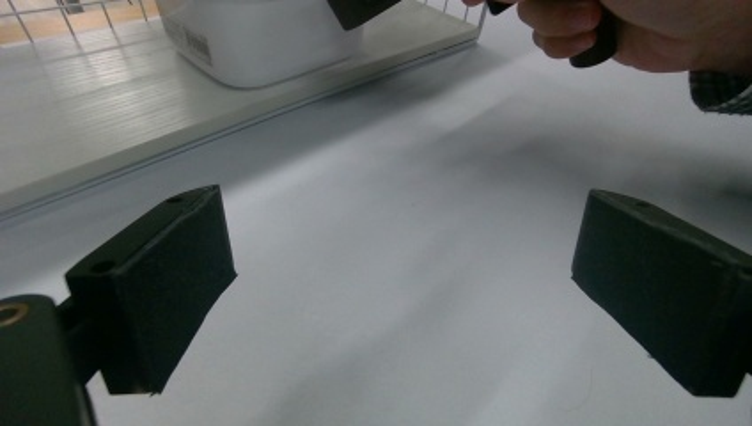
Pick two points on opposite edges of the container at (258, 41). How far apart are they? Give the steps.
Physical size ≈ 12.3 cm
Opposite edges: (174, 43), (359, 43)
Size in pixels = 359 - 174 = 185 px
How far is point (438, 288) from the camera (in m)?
0.173
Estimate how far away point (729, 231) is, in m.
0.217
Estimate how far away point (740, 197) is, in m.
0.239
